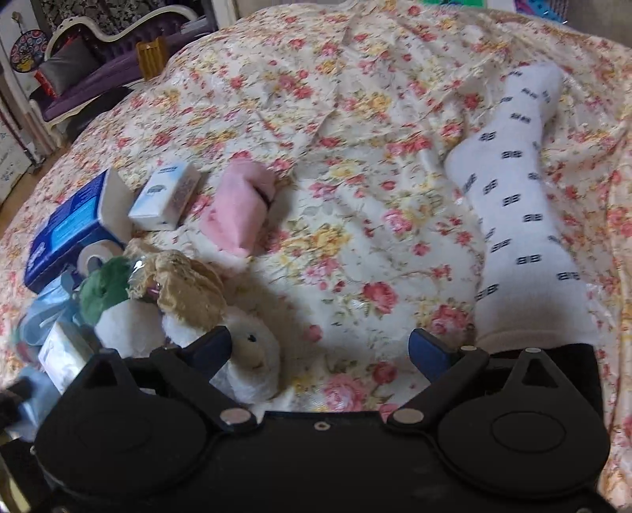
the depth at the floral bedspread located at column 356, row 118 in millimeters? A rough figure will do.
338

Of the white plush lamb located at column 253, row 351 and the long white patterned sock located at column 521, row 221, which has the smaller depth?
white plush lamb

What depth would a depth sensor at the camera report for the pink rolled sock located at column 241, row 205 in millimeters? A rough figure will do.
203

What's the depth to the small white box located at column 165, row 195 in millimeters? A rough figure will do.
241

Of the surface at column 442, row 39 and the surface at column 374, row 322, which has the smaller depth?
surface at column 374, row 322

